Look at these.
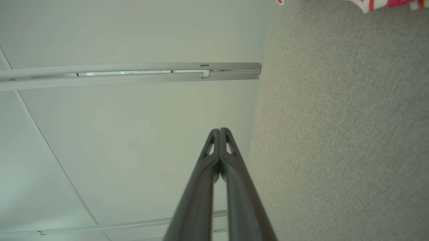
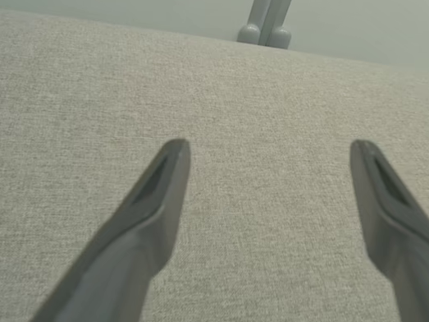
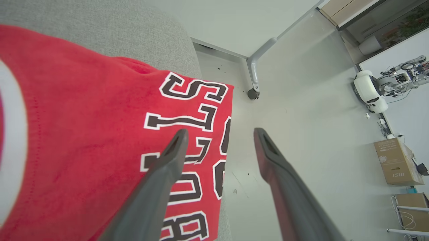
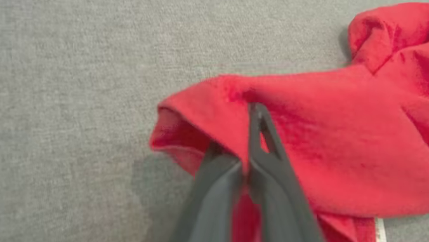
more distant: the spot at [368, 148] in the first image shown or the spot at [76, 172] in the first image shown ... spot at [76, 172] in the first image shown
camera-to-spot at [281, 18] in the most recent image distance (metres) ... 0.236
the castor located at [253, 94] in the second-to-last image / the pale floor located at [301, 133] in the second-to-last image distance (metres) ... 0.485
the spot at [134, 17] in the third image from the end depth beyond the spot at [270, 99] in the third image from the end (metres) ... 0.340
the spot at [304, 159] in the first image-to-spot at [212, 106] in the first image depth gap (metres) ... 0.401
